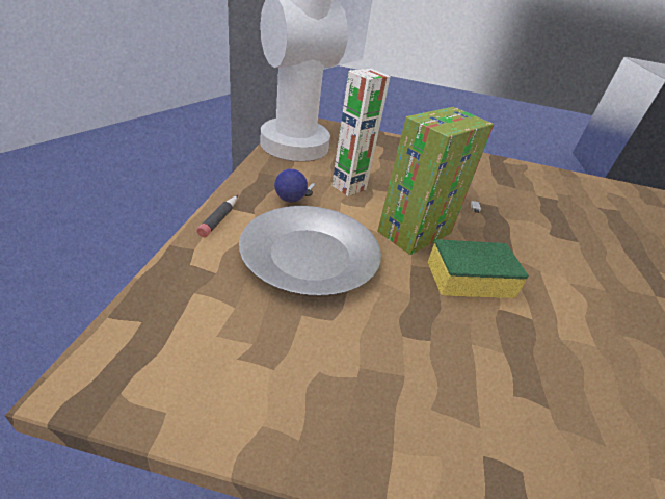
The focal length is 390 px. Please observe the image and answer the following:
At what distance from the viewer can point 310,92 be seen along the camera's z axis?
66.8 centimetres

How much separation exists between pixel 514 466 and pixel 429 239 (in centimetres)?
29.8

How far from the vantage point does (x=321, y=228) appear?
21.77 inches

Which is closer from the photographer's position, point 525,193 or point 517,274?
point 517,274

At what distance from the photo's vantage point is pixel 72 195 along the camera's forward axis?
1.989 meters

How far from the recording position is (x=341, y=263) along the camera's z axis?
1.648ft

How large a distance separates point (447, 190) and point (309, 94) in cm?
31.1

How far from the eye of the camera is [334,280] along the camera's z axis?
0.471 m

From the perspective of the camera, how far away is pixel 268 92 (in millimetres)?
2025

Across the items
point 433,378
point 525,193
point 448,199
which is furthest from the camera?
point 525,193

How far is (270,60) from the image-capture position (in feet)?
2.119

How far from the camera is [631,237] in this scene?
0.661m

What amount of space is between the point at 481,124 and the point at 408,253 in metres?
0.186

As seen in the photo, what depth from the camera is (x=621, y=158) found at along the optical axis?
2.133 metres

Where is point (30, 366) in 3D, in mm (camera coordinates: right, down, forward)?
(-959, 371, 1254)

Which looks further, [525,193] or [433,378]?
[525,193]

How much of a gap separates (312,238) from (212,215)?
0.447 ft

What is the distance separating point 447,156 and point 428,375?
24.5 cm

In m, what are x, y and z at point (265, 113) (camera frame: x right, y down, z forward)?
(-0.356, -0.721, 2.098)

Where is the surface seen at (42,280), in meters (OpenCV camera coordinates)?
(-1.131, 0.119, 1.536)

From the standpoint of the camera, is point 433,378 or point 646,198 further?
point 646,198

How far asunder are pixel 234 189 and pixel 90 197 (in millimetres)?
1764

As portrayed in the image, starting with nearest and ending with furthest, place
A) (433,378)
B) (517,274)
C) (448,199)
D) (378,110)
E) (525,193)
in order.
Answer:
(433,378)
(517,274)
(448,199)
(378,110)
(525,193)
